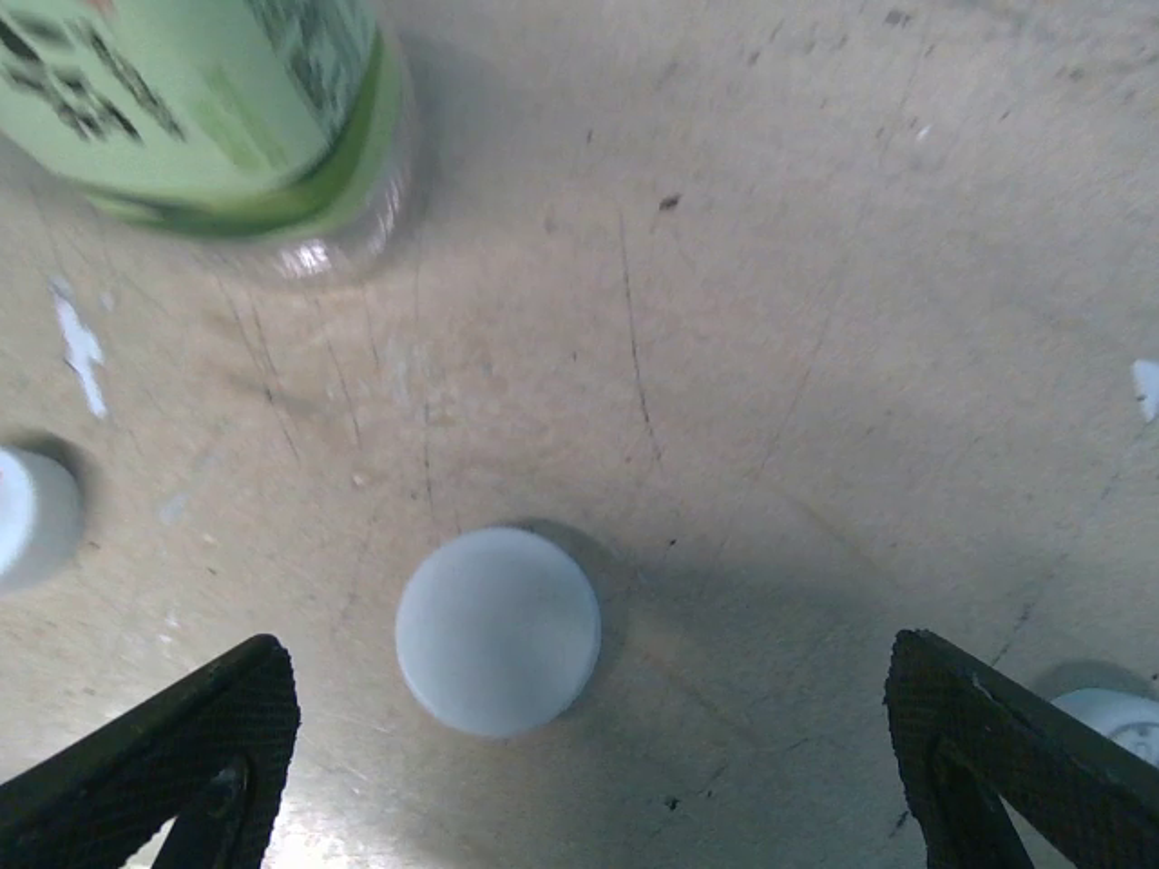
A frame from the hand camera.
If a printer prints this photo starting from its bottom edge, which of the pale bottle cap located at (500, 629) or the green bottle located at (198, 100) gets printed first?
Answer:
The pale bottle cap
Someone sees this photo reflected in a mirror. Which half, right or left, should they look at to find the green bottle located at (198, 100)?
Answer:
Right
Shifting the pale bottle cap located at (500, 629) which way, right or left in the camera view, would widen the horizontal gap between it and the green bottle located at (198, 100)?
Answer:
Right
